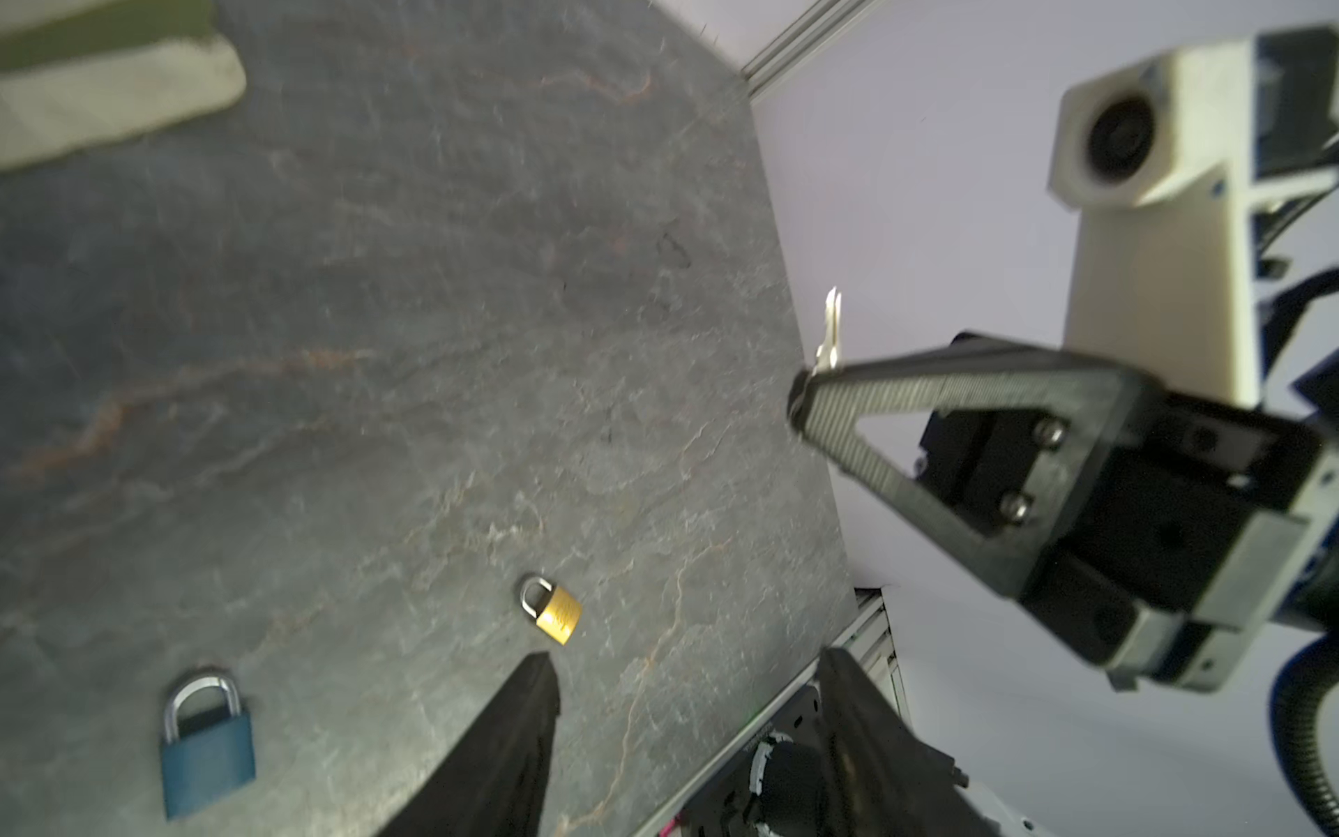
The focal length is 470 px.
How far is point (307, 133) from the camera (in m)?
0.255
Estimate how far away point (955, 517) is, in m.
0.128
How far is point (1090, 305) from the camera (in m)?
0.147
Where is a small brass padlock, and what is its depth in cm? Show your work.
Position in the image: (560, 614)
Endpoints: (520, 586), (575, 626)
Apparent size = sqrt((575 - 520)**2 + (626 - 586)**2) = 68 px
Physical size ~ 4.1 cm
Distance from the camera = focal length * physical size / apparent size = 470 * 4.1 / 68 = 28.3 cm
